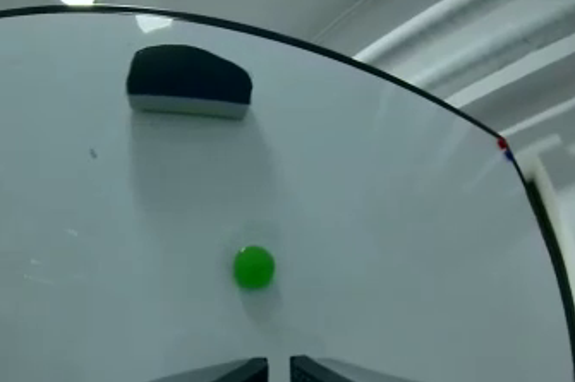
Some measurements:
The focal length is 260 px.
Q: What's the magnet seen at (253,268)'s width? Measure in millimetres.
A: roughly 30mm
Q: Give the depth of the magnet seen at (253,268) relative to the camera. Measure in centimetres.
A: 17.6cm, roughly.
